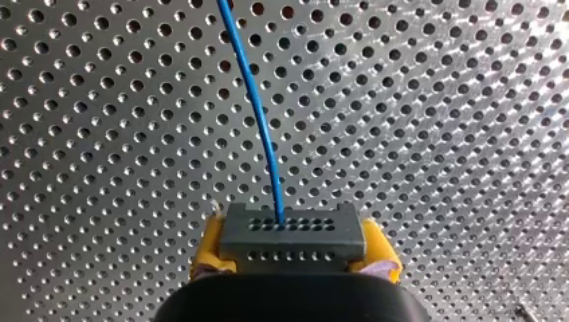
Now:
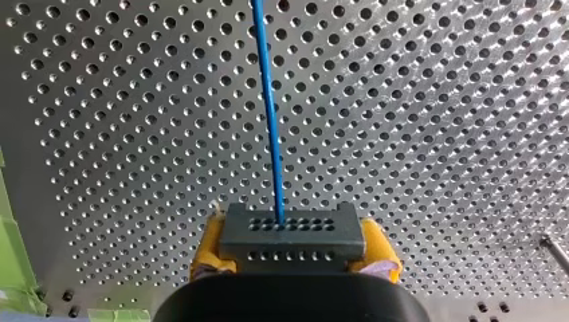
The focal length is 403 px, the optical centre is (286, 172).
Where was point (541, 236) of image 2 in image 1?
[516, 306]
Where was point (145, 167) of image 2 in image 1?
[112, 247]
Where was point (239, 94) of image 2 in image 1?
[209, 176]
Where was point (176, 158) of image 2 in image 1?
[144, 238]
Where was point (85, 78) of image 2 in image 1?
[51, 164]
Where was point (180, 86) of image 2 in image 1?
[149, 170]
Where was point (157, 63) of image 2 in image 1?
[126, 149]
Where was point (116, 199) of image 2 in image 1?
[80, 280]
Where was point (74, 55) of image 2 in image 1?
[41, 142]
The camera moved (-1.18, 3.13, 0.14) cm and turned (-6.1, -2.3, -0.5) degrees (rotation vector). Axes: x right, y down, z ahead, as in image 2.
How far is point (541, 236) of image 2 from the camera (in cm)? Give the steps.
In image 1: (516, 306)
Lens distortion: small
Without the rotation = (516, 306) rotated by (6.1, 2.3, 0.5) degrees = (530, 264)
Parallax in y = 264 - 236 = 28 px
Pixels from centre = 264 - 172 = 92 px
Depth = (focal length · move down - pixels from centre · move ahead) / parallax = (403 · 3.13 - 92 · 0.14) / 28 = (1261.39 - 12.88) / 28 = 1248.51 / 28 = 44.6 cm
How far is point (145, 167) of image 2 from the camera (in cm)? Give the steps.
In image 1: (112, 247)
Lens distortion: small
Without the rotation = (112, 247) rotated by (6.1, 2.3, 0.5) degrees = (133, 201)
Parallax in y = 201 - 167 = 34 px
Pixels from centre = 201 - 172 = 29 px
Depth = (focal length · move down - pixels from centre · move ahead) / parallax = (403 · 3.13 - 29 · 0.14) / 34 = (1261.39 - 4.06) / 34 = 1257.33 / 34 = 37.0 cm
